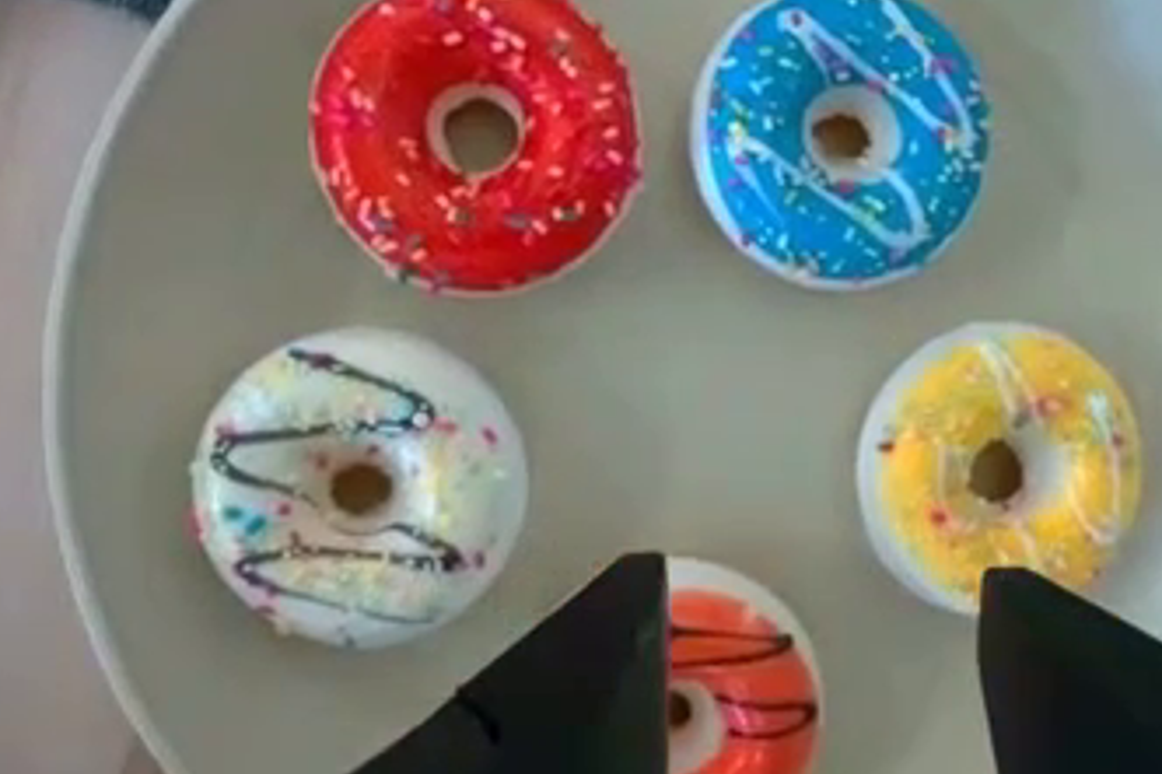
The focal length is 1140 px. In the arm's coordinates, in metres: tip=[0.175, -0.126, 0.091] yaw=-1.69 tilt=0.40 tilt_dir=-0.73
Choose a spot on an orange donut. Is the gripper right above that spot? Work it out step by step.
Orange donut: pixel (740, 660)
Going straight down, the gripper lands at: (681, 518)
Error right in the picture ~ 0.005 m
Error up in the picture ~ -0.020 m
Picture right, in the arm's axes = (cos(yaw), sin(yaw)) = (cos(-1.69), sin(-1.69)) = (-0.119, -0.993)
Picture up, in the arm's axes = (-sin(yaw), cos(yaw)) = (0.993, -0.119)
Move = error right * picture right + error up * picture up = 0.005 * (-0.119, -0.993) + (-0.020) * (0.993, -0.119) = (-0.020, -0.003) m
Goal = tip + move = (0.175, -0.126) + (-0.020, -0.003) = (0.155, -0.129) m
Length of the move = sqrt((-0.020)**2 + (-0.003)**2) = 0.02022 m
Lined up (within 0.02 m)? 0.02022 >= 0.02, so no
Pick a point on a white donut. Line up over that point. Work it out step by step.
White donut: pixel (358, 471)
Going straight down, the gripper lands at: (681, 518)
Error right in the picture ~ -0.052 m
Error up in the picture ~ 0.010 m
Picture right, in the arm's axes = (cos(yaw), sin(yaw)) = (cos(-1.69), sin(-1.69)) = (-0.119, -0.993)
Picture up, in the arm's axes = (-sin(yaw), cos(yaw)) = (0.993, -0.119)
Move = error right * picture right + error up * picture up = -0.052 * (-0.119, -0.993) + 0.010 * (0.993, -0.119) = (0.016, 0.050) m
Goal = tip + move = (0.175, -0.126) + (0.016, 0.050) = (0.191, -0.076) m
Length of the move = sqrt(0.016**2 + 0.050**2) = 0.052 m
Lined up before moving (within 0.02 m)? 0.052 >= 0.02, so no
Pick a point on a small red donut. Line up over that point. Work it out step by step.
Small red donut: pixel (467, 36)
Going straight down, the gripper lands at: (681, 518)
Error right in the picture ~ -0.034 m
Error up in the picture ~ 0.074 m
Picture right, in the arm's axes = (cos(yaw), sin(yaw)) = (cos(-1.69), sin(-1.69)) = (-0.119, -0.993)
Picture up, in the arm's axes = (-sin(yaw), cos(yaw)) = (0.993, -0.119)
Move = error right * picture right + error up * picture up = -0.034 * (-0.119, -0.993) + 0.074 * (0.993, -0.119) = (0.078, 0.025) m
Goal = tip + move = (0.175, -0.126) + (0.078, 0.025) = (0.253, -0.101) m
Length of the move = sqrt(0.078**2 + 0.025**2) = 0.082 m
Lined up before moving (within 0.02 m)? 0.082 >= 0.02, so no
